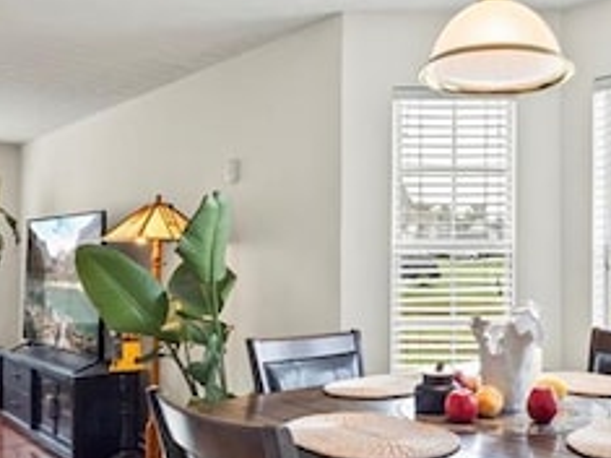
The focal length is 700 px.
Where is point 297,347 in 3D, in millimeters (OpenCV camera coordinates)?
(-5, 436, 2610)

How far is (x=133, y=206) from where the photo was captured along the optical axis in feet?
18.0

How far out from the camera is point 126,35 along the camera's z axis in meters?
4.11

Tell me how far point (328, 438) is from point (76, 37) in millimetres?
3245

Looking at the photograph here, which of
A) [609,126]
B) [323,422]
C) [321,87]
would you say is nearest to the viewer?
[323,422]

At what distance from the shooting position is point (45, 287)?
253 inches

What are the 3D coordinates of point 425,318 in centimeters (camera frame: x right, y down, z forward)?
(60, 44, 336)

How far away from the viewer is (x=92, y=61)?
4647mm

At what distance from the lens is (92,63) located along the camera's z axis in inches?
185

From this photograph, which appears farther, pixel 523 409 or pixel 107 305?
pixel 107 305

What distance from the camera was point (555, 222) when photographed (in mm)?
3187

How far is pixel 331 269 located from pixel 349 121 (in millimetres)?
724

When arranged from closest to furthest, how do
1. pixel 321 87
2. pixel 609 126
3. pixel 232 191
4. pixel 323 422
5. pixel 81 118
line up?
pixel 323 422 → pixel 609 126 → pixel 321 87 → pixel 232 191 → pixel 81 118

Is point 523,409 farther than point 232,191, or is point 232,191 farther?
point 232,191

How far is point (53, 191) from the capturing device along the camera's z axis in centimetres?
695

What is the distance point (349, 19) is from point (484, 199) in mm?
1087

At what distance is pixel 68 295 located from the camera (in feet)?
19.5

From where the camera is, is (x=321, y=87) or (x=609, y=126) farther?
(x=321, y=87)

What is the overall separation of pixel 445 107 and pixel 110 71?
2.42 m

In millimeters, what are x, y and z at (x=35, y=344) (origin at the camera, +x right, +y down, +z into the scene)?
(-2143, 980, 6385)

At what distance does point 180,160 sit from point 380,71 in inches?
73.8

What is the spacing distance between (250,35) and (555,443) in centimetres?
300

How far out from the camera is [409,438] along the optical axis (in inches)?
62.7
